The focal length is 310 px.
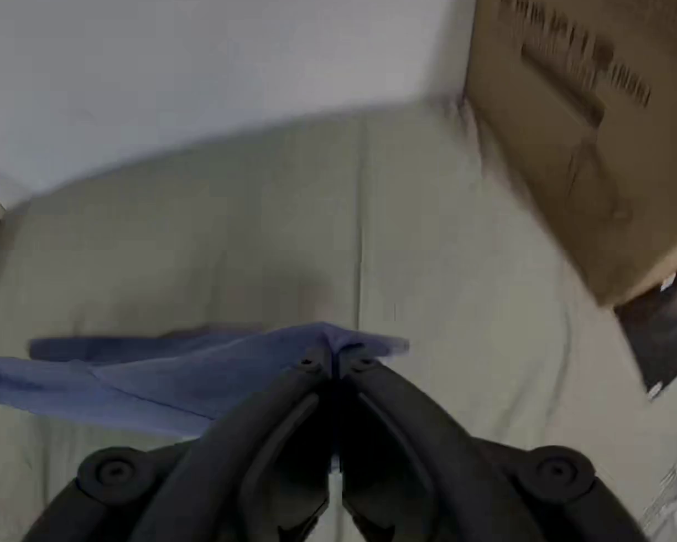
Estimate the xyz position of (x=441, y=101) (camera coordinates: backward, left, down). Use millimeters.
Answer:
(-638, -247, -390)

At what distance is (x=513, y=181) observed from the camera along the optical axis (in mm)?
505

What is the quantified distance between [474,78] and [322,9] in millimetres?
378

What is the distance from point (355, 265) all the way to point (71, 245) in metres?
0.608

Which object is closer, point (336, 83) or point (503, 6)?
point (503, 6)

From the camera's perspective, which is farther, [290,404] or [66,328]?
[66,328]

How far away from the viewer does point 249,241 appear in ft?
1.599

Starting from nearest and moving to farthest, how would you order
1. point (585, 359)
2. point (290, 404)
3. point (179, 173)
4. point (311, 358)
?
point (290, 404) < point (311, 358) < point (585, 359) < point (179, 173)

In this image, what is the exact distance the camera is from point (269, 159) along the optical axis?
0.579 metres

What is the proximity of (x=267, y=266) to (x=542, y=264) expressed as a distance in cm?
42.3

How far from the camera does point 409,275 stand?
43.6 cm

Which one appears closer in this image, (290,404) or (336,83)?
(290,404)

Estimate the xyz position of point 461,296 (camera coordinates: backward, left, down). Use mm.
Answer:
(-414, -168, 39)

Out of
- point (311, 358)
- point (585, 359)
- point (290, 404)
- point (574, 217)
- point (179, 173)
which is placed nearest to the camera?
point (290, 404)

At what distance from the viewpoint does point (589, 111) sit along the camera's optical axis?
0.308m

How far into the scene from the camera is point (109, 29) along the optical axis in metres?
0.373

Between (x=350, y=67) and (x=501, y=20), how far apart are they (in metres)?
0.337

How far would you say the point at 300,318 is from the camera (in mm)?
419

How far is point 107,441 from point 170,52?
27.44 inches

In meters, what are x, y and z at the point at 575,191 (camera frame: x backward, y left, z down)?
(-0.391, -0.373, -0.107)

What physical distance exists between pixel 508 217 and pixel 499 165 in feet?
0.420

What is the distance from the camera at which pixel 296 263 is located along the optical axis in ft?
1.510

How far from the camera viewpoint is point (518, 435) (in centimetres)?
31.8
